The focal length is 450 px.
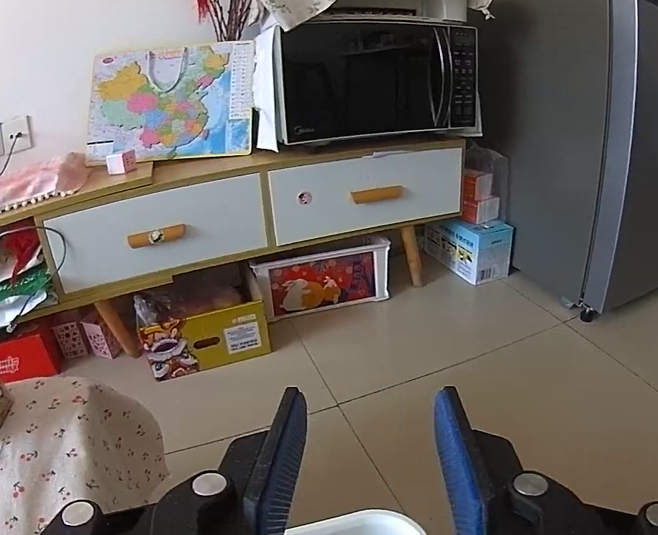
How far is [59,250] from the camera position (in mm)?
801

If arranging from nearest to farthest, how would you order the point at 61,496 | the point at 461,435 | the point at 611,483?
the point at 461,435
the point at 61,496
the point at 611,483

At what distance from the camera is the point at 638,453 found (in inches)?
23.26

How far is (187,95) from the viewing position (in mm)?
966

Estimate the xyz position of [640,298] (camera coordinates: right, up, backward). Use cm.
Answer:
(86.9, -7.7, -102.7)

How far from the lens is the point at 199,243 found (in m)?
0.913

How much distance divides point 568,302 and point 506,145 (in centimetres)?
45.0

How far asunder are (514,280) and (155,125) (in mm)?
1032

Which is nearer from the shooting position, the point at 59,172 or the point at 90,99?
the point at 59,172

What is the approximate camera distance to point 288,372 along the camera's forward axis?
0.912m

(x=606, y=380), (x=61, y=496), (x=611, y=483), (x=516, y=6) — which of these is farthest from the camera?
(x=516, y=6)

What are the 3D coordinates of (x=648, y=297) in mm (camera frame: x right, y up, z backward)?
(903, -76, -1029)

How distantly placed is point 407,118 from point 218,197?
431 mm

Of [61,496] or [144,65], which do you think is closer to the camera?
[61,496]

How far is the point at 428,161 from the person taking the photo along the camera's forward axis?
3.313ft

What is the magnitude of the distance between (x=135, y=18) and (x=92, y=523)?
3.807ft

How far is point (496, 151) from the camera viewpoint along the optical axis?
1143mm

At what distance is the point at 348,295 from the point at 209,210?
1.381ft

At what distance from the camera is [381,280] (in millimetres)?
1126

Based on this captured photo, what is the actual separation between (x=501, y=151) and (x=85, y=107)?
1102 mm

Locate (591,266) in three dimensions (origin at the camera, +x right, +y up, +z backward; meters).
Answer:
(0.618, 0.010, -0.922)

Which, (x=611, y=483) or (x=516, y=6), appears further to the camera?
(x=516, y=6)

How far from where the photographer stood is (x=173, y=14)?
0.927 m
